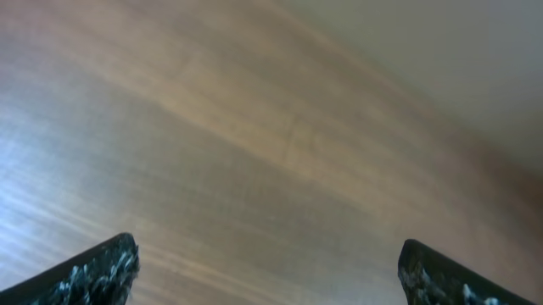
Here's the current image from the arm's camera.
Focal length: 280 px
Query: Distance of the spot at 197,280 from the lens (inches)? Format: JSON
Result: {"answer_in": 9.0}
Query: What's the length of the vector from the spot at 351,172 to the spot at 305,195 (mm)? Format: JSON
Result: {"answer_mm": 98}
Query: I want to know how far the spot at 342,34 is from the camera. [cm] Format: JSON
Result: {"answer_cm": 59.6}
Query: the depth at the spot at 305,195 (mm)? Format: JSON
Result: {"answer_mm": 329}
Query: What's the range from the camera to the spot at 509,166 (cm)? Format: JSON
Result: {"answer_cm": 70.7}
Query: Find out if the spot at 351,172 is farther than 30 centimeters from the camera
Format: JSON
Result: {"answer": true}
